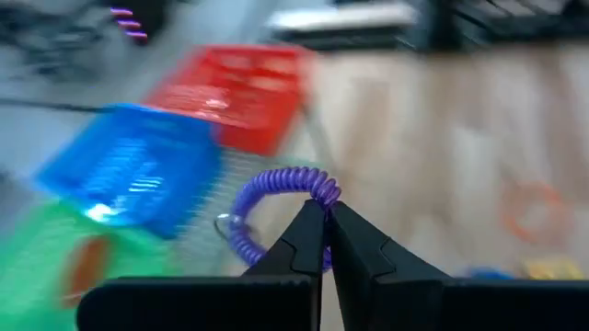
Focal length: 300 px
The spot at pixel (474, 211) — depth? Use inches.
13.8 inches.
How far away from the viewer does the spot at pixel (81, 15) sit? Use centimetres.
282.0 centimetres.
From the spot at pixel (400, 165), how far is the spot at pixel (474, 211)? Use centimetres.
10.8 centimetres.
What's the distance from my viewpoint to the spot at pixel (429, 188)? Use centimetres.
38.6 centimetres.
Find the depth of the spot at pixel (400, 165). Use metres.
0.419 metres.
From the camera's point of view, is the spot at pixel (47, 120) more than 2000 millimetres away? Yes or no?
Yes.
